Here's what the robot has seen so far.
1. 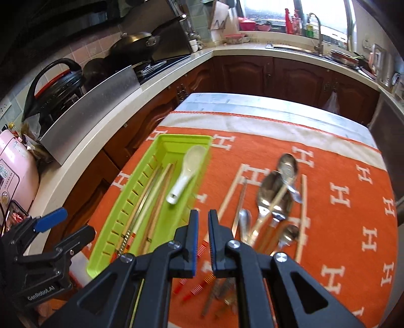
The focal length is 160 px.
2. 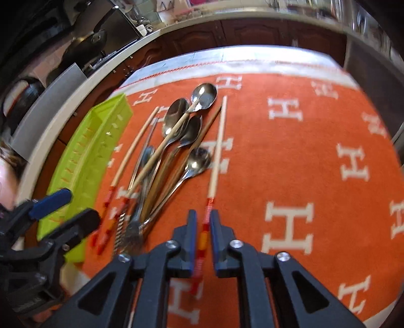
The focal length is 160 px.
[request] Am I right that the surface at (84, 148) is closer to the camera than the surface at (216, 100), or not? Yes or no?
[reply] No
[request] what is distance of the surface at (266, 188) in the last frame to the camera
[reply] 13.3cm
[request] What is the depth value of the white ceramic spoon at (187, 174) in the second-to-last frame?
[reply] 26.7cm
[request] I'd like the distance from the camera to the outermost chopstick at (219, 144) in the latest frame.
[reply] 16.9cm
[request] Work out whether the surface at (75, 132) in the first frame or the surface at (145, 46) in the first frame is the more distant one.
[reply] The surface at (145, 46) in the first frame
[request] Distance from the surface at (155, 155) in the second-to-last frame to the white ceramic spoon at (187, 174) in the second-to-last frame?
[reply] 8.4cm
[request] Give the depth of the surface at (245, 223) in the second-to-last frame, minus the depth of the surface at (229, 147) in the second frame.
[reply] 4.3cm
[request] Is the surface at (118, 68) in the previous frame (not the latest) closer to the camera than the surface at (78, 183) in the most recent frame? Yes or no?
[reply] No
